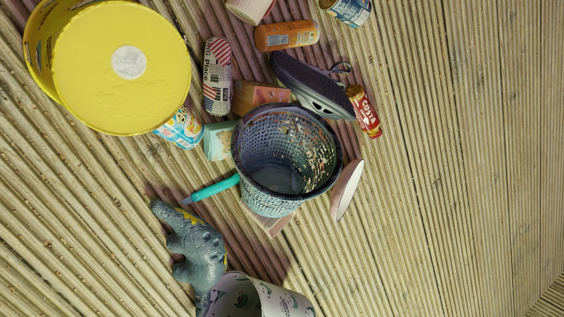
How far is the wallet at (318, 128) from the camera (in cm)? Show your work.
Opposite edges: (296, 114), (334, 142)
True size ≈ 12.3 cm
Size in pixels = √((334 − 296)² + (142 − 114)²) = 47 px
Focal length ≈ 400 px
Distance = focal length × true size ÷ size in pixels = 400 × 12.3 ÷ 47 = 104.7 cm
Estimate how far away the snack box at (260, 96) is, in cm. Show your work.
Opposite edges: (233, 93), (289, 102)
True size ≈ 12.8 cm
Size in pixels = √((289 − 233)² + (102 − 93)²) = 57 px
Distance = focal length × true size ÷ size in pixels = 400 × 12.8 ÷ 57 = 89.8 cm
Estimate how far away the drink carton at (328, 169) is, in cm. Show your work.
Opposite edges: (335, 136), (318, 195)
True size ≈ 16.8 cm
Size in pixels = √((335 − 318)² + (195 − 136)²) = 61 px
Distance = focal length × true size ÷ size in pixels = 400 × 16.8 ÷ 61 = 110.2 cm
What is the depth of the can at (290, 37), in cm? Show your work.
Opposite edges: (254, 39), (319, 32)
True size ≈ 15.0 cm
Size in pixels = √((319 − 254)² + (39 − 32)²) = 65 px
Distance = focal length × true size ÷ size in pixels = 400 × 15.0 ÷ 65 = 92.3 cm
